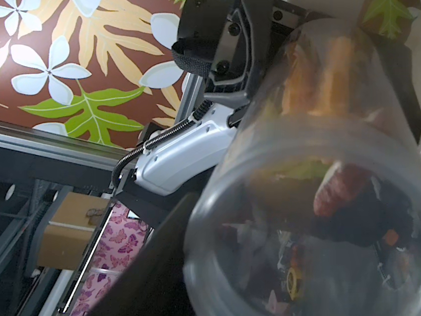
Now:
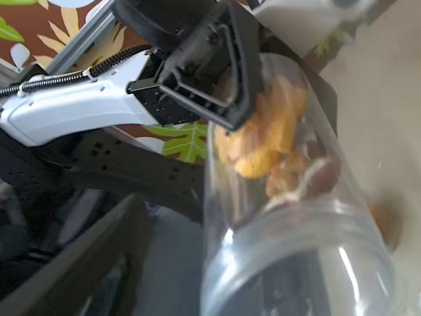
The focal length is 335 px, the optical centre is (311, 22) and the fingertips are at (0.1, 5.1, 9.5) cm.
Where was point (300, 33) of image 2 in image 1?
out of view
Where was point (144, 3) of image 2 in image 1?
[198, 49]
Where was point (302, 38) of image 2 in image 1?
[338, 0]
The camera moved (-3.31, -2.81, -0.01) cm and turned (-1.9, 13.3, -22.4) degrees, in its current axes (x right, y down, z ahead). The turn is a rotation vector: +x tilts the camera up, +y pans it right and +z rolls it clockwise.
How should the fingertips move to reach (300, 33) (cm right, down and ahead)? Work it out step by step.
Match in image 1: out of view, so can't triangulate
Depth ≈ 24.2 cm
Right of the camera = (x − centre x) × depth / focal length = (300 − 311) × 24.2 / 335 = -0.8 cm
Down from the camera = (y − centre y) × depth / focal length = (33 − 22) × 24.2 / 335 = 0.8 cm
Offset = (right, down, depth) − fingertips = (-0.8, 0.8, 24.2) − (0.1, 5.1, 9.5) = (-0.9, -4.3, 14.7) cm
Is that point where the fingertips would close? no
